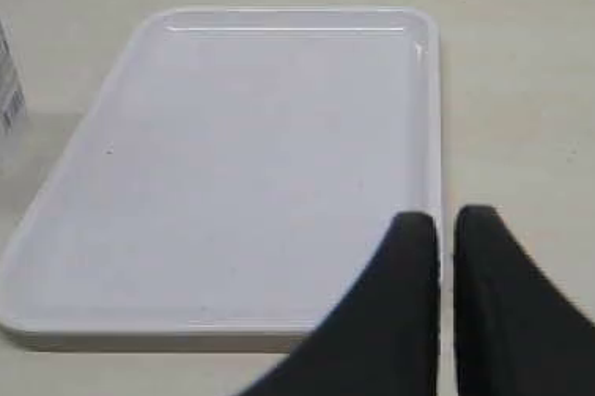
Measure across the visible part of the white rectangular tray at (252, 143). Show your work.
Actual size ≈ 18.8 cm
Edge pixels: (49, 178), (439, 178)
Apparent size = 439 - 49 = 390 px
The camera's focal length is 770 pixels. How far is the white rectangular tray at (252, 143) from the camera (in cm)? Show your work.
Distance = focal length × actual size / apparent size = 770 × 18.8 / 390 = 37.1 cm
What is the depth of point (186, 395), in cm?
29.0
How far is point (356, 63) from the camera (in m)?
0.47
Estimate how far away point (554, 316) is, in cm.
8.2
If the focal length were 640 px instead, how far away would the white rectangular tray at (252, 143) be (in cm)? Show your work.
Distance = focal length × actual size / apparent size = 640 × 18.8 / 390 = 30.9 cm
